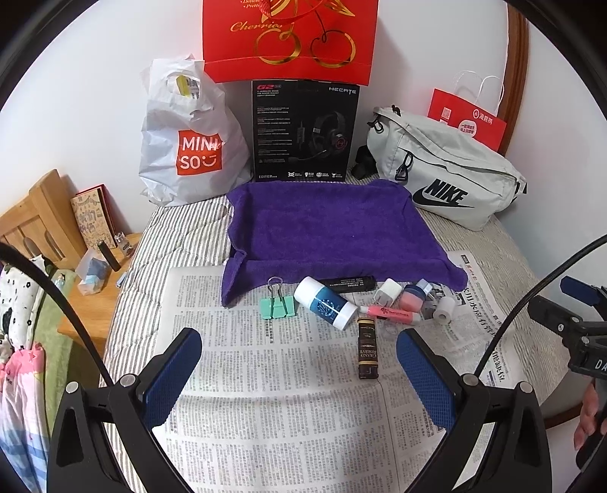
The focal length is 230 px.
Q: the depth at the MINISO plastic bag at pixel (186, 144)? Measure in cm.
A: 33.9 centimeters
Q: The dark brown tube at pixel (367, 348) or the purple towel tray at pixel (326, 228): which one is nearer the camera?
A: the dark brown tube
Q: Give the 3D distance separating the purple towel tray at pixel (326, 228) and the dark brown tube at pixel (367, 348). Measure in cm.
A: 21.9 centimeters
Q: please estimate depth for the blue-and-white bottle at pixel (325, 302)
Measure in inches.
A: 10.6 inches
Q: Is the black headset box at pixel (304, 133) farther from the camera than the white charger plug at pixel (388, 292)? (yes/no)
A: yes
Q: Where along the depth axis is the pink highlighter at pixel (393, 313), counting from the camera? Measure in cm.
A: 28.4 centimeters
